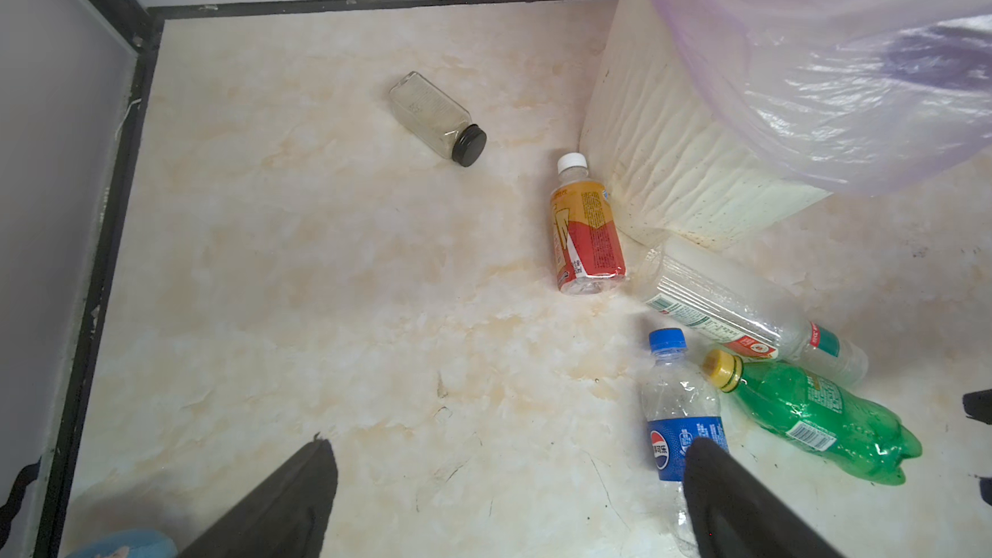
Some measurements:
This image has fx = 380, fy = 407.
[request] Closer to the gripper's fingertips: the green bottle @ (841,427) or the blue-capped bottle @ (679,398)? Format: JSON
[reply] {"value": "blue-capped bottle"}
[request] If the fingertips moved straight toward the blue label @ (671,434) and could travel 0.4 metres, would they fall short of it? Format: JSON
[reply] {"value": false}
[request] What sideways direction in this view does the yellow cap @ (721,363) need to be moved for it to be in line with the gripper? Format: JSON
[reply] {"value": "left"}
